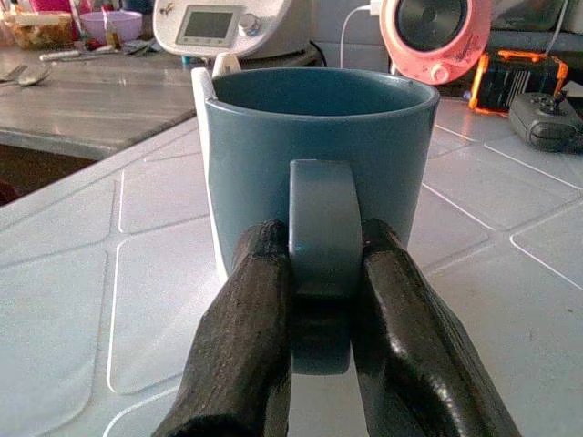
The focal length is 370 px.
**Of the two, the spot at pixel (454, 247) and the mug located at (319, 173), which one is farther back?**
The spot at pixel (454, 247) lies farther out.

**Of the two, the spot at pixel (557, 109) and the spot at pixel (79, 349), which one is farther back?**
The spot at pixel (557, 109) lies farther out.

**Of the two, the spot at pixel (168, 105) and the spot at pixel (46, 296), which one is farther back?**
The spot at pixel (168, 105) lies farther out.

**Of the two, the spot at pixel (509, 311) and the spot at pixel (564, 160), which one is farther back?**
The spot at pixel (564, 160) lies farther out.

